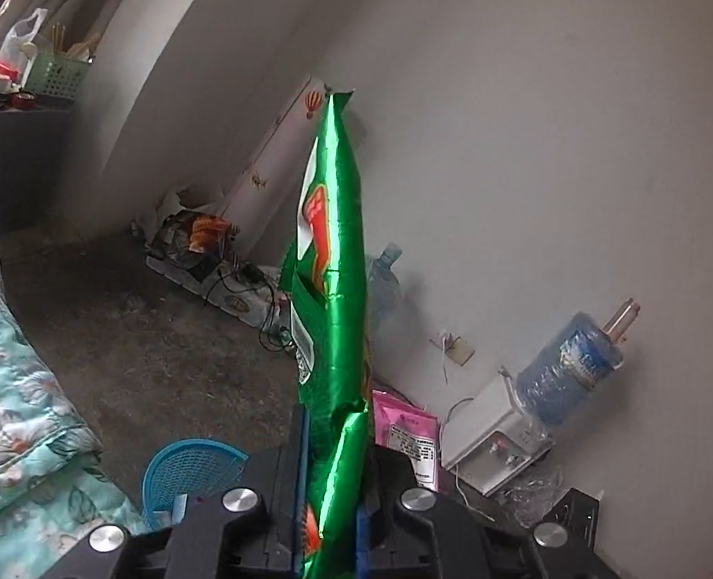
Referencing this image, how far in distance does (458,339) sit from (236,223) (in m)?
0.93

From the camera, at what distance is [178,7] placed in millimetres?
907

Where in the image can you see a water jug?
(573, 370)

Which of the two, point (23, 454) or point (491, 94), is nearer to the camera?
point (23, 454)

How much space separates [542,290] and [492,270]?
0.684 ft

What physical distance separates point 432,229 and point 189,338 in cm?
91.1

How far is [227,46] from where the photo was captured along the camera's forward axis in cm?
116.5

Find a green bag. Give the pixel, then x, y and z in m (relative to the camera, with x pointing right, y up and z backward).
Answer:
(331,293), at (-0.006, -0.001, -0.104)

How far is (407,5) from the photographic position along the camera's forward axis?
1.31m

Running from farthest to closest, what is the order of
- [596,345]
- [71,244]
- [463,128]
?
[463,128]
[596,345]
[71,244]

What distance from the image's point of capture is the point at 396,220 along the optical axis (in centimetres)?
154.3

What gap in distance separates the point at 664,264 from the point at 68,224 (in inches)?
84.57

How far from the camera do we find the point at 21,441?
0.23 m

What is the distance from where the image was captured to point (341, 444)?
3.49 inches

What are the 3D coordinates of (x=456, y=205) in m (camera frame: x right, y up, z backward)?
(0.359, 0.302, -1.483)

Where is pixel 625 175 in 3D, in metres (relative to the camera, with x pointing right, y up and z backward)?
(1.001, 0.429, -1.314)

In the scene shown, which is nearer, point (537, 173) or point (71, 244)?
point (71, 244)

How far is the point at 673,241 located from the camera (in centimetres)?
132.6

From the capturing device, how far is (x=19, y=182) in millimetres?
889
